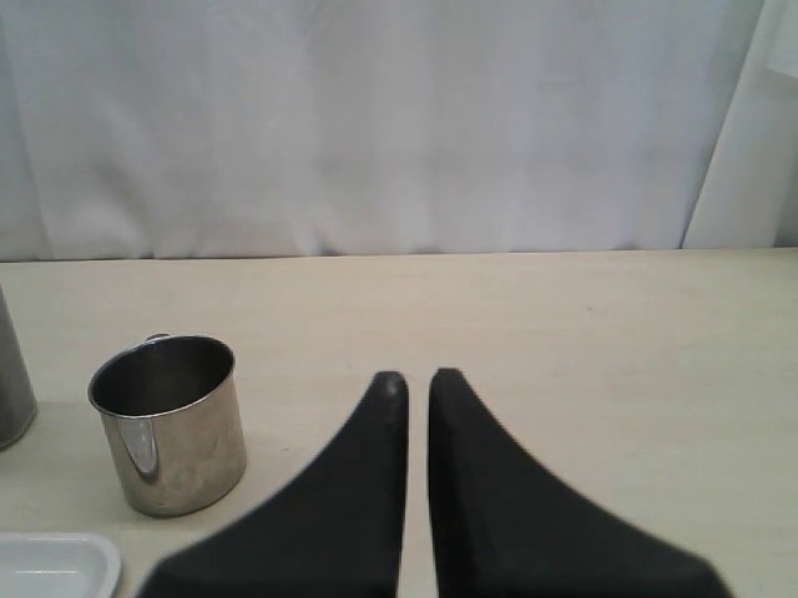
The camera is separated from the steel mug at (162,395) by 42 centimetres.
